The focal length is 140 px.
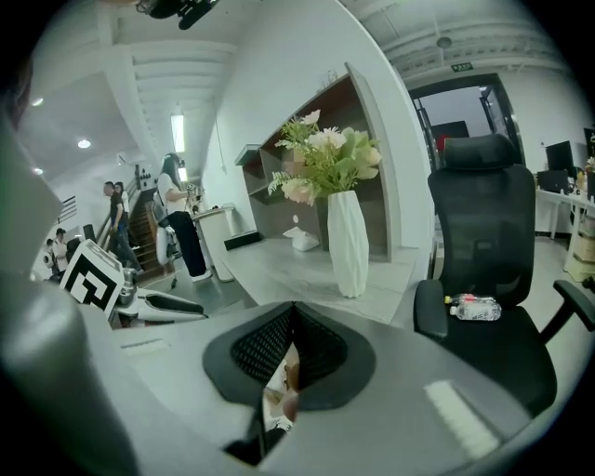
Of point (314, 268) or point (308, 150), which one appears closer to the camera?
point (308, 150)

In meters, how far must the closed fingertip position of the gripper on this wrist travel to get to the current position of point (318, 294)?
0.221

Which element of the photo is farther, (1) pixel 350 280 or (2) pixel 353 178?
(1) pixel 350 280

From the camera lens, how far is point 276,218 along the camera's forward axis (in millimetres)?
998

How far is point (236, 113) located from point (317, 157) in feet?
4.687

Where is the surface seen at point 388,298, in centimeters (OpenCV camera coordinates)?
(18.1, 12.7, 23.0)

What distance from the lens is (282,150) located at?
721mm

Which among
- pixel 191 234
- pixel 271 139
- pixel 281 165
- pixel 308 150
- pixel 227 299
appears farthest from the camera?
pixel 191 234

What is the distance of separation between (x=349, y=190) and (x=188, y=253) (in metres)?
1.857

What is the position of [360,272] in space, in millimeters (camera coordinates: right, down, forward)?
(123, 74, 246)

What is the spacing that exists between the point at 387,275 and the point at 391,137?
417mm

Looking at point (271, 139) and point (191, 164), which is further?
point (191, 164)

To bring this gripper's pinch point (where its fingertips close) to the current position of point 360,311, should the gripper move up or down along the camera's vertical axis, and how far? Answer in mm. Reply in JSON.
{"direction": "down", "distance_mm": 88}

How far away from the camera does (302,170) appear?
21.5cm

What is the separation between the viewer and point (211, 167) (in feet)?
7.156

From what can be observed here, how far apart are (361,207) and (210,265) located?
205.5 centimetres

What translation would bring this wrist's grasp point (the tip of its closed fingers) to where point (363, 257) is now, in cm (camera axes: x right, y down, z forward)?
(13.1, -1.0, 13.4)

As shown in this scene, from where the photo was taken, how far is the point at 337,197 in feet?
0.758

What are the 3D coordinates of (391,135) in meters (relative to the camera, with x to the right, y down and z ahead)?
(0.305, -0.310, 0.338)

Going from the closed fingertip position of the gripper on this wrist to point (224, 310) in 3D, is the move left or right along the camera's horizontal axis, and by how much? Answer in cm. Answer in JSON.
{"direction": "left", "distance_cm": 52.5}

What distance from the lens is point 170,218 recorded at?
1.268 metres

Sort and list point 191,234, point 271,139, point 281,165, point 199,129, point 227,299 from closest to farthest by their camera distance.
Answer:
point 271,139 → point 281,165 → point 227,299 → point 191,234 → point 199,129

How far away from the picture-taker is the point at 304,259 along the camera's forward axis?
1.674 ft

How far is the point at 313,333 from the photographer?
80 mm

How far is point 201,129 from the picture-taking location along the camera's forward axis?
2072 millimetres

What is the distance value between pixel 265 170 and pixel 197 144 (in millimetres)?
3201

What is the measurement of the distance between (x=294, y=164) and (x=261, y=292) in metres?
0.316
